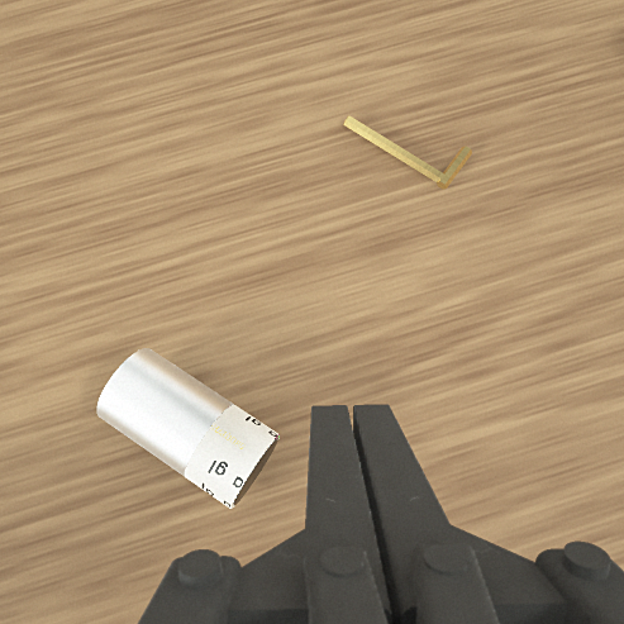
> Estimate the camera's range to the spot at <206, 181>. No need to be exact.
approximately 219 mm
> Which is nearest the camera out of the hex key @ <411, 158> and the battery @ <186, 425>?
the battery
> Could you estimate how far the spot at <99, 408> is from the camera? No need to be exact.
approximately 175 mm
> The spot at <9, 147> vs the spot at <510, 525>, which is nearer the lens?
the spot at <510, 525>
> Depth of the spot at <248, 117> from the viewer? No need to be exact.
approximately 226 mm
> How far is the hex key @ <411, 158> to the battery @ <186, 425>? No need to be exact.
approximately 122 mm
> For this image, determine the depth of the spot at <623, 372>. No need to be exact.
approximately 199 mm
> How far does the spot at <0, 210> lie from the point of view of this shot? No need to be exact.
approximately 216 mm
